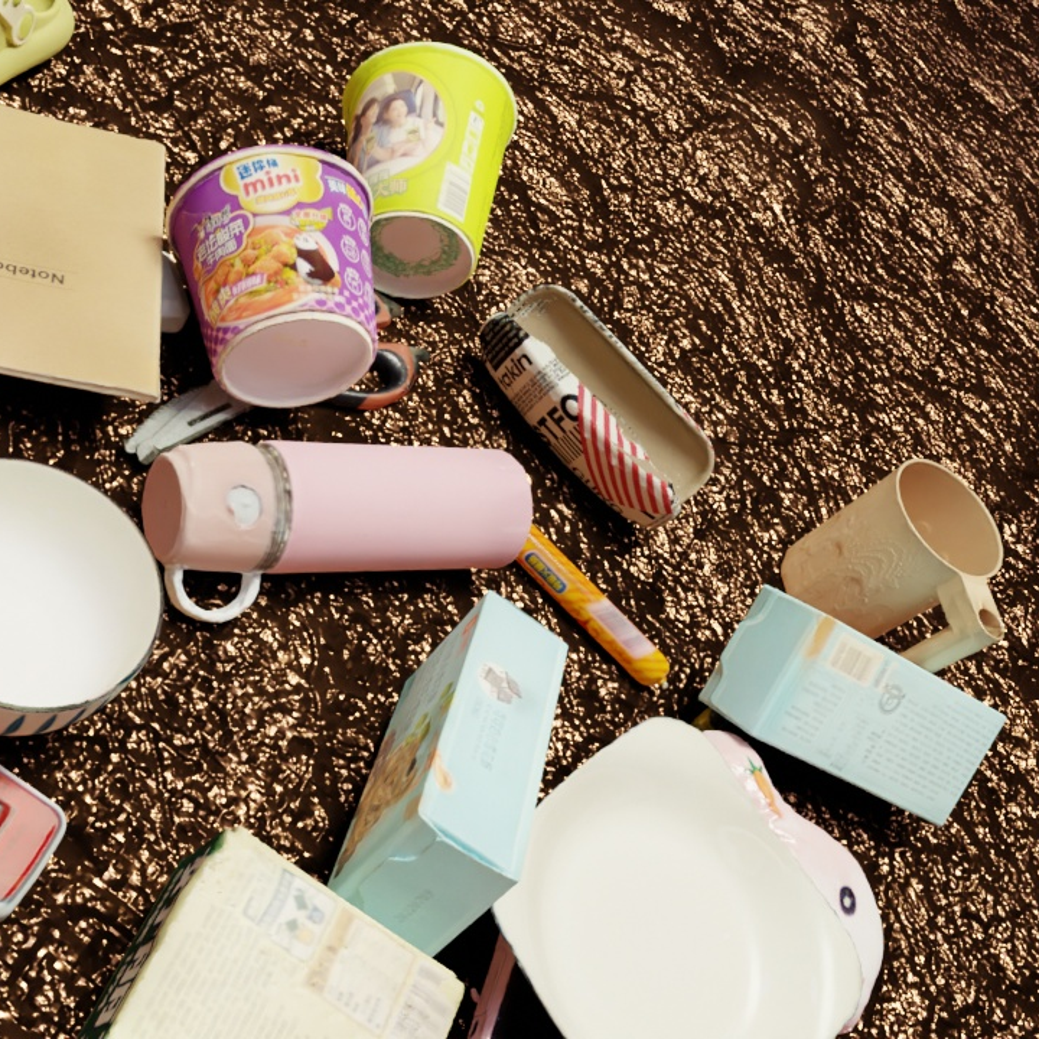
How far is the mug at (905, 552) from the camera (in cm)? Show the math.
Edges: (793, 596), (957, 475)
Real size ≈ 12.7 cm
Size in the image = √((957 - 793)² + (596 - 475)²) = 204 px
Focal length ≈ 1320 px
Depth = focal length × real size / size in the image = 1320 × 12.7 / 204 = 82.2 cm
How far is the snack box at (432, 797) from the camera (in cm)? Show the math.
Edges: (521, 610), (399, 937)
Real size ≈ 15.5 cm
Size in the image = √((521 - 399)² + (937 - 610)²) = 349 px
Depth = focal length × real size / size in the image = 1320 × 15.5 / 349 = 58.6 cm
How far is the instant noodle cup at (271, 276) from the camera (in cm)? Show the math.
Edges: (271, 145), (271, 408)
Real size ≈ 13.6 cm
Size in the image = 408 - 145 = 263 px
Depth = focal length × real size / size in the image = 1320 × 13.6 / 263 = 68.3 cm
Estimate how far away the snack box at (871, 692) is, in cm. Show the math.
Edges: (728, 644), (974, 775)
Real size ≈ 15.5 cm
Size in the image = √((974 - 728)² + (775 - 644)²) = 279 px
Depth = focal length × real size / size in the image = 1320 × 15.5 / 279 = 73.3 cm
